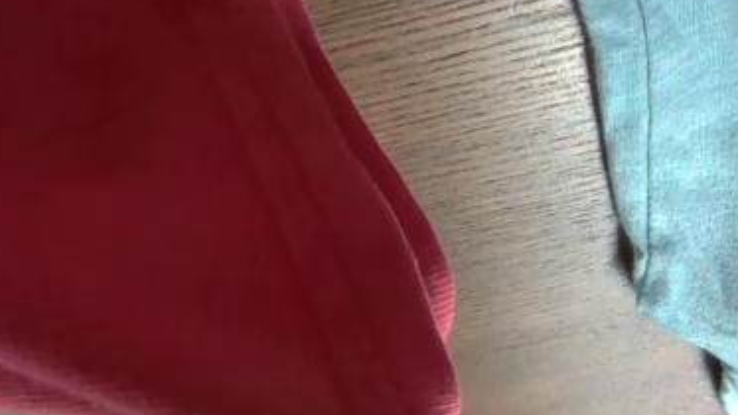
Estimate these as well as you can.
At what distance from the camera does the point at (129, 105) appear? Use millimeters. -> 114
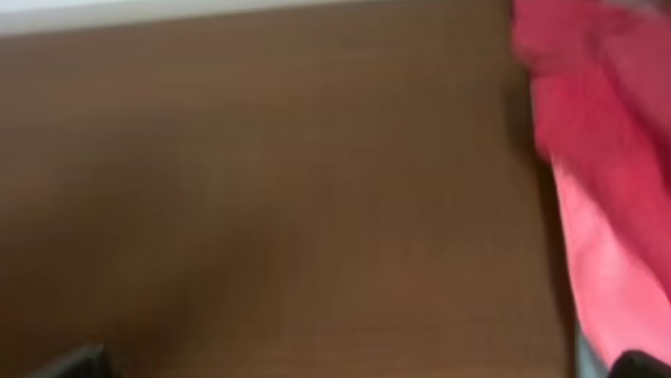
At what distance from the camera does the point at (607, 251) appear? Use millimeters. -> 337
